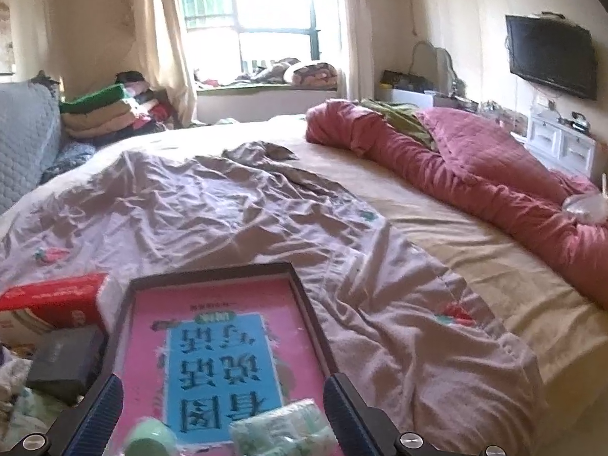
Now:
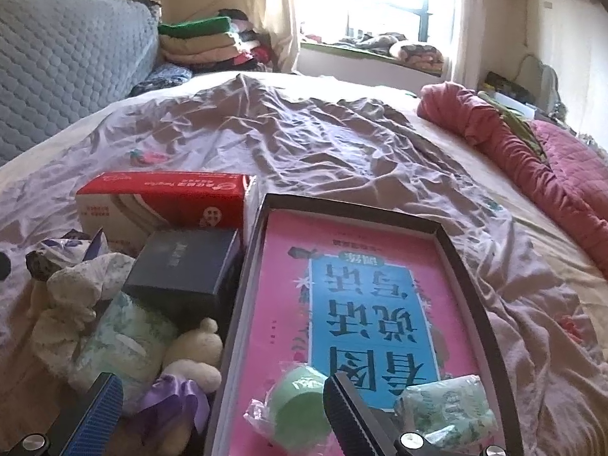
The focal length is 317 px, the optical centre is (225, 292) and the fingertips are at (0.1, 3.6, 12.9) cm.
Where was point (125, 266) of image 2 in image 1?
[25, 367]
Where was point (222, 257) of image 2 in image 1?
[85, 350]
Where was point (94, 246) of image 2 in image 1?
[1, 357]
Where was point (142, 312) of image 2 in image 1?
[40, 398]
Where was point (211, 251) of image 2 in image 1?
[77, 347]
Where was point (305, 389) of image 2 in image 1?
[140, 437]
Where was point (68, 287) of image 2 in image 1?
out of view
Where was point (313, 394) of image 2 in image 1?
[143, 439]
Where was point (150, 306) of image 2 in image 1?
[44, 393]
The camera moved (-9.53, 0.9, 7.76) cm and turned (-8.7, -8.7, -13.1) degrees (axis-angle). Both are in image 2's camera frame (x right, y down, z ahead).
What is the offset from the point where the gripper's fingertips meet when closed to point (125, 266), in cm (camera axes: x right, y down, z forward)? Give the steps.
In image 1: (25, 367)
Lens distortion: too large to triangulate
Depth ≈ 22.9 cm
Right of the camera ≈ -7.5 cm
Down from the camera ≈ -2.0 cm
Offset = (right, down, depth) − fingertips = (-7.5, -2.0, 22.9) − (0.1, 3.6, 12.9) = (-7.6, -5.6, 10.0) cm
Between the fingers? no
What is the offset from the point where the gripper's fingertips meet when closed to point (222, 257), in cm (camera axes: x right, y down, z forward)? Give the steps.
In image 1: (85, 350)
Lens distortion: too large to triangulate
Depth ≈ 23.0 cm
Right of the camera = (x − centre x) × depth / focal length = (222 − 225) × 23.0 / 317 = -0.2 cm
Down from the camera = (y − centre y) × depth / focal length = (257 − 292) × 23.0 / 317 = -2.5 cm
Offset = (right, down, depth) − fingertips = (-0.2, -2.5, 23.0) − (0.1, 3.6, 12.9) = (-0.3, -6.1, 10.1) cm
Between the fingers? no
